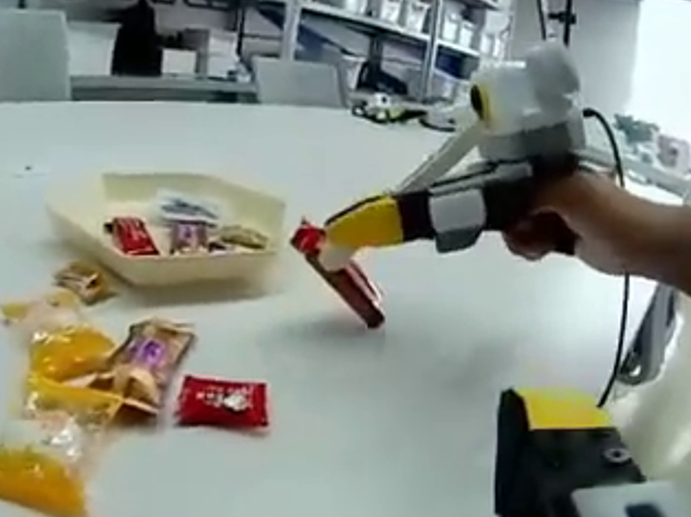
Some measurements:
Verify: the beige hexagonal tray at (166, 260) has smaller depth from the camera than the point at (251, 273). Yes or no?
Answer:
yes
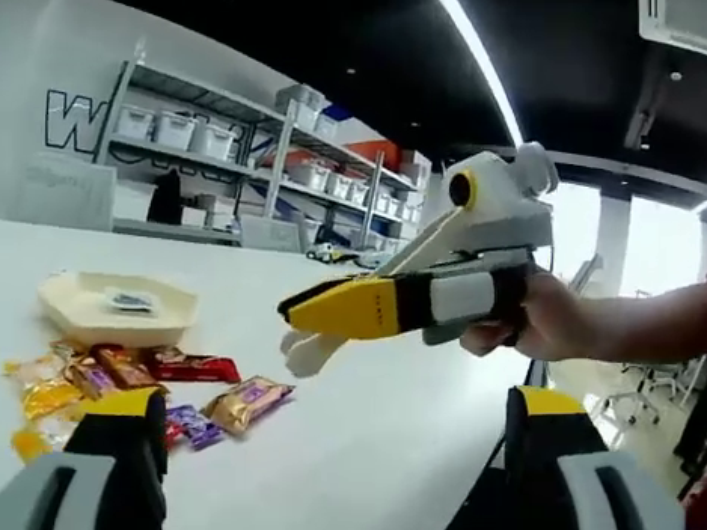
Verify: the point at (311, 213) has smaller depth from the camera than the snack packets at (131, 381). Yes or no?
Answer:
no
